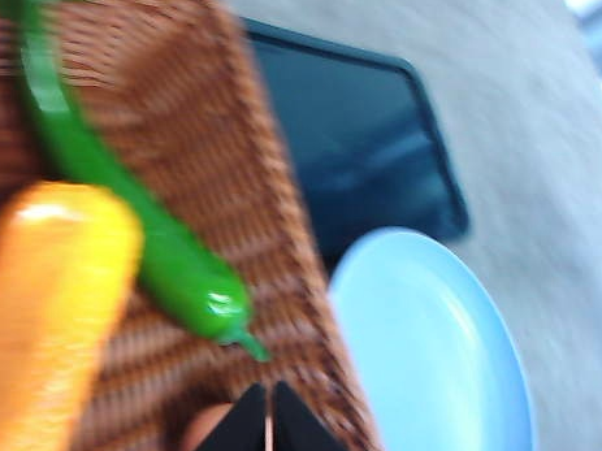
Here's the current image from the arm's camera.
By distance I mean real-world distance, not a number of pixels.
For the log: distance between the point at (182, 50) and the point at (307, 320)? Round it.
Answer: around 14 cm
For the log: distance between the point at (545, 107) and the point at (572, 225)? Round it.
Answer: around 16 cm
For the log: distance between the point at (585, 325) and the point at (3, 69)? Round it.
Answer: around 56 cm
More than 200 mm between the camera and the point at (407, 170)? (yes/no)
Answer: yes
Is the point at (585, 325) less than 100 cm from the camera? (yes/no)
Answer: yes
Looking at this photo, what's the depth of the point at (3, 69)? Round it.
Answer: around 24 cm
